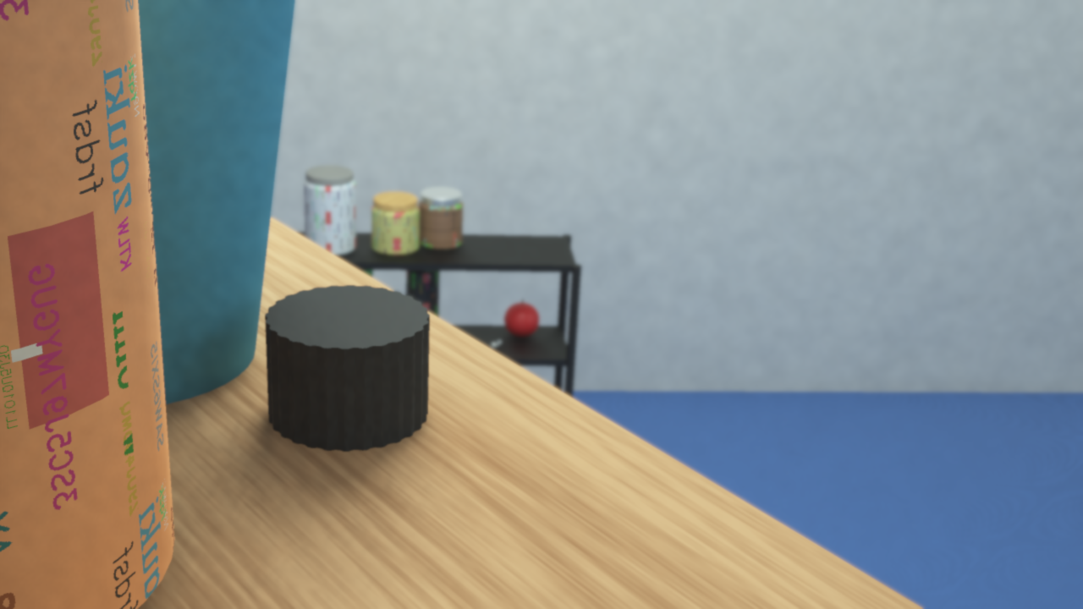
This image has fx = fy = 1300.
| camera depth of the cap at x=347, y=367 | 0.28 m |
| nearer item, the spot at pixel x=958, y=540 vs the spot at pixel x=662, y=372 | the spot at pixel x=958, y=540 |
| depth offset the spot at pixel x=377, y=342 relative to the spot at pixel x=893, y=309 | -3.23 m |
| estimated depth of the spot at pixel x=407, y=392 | 0.29 m |
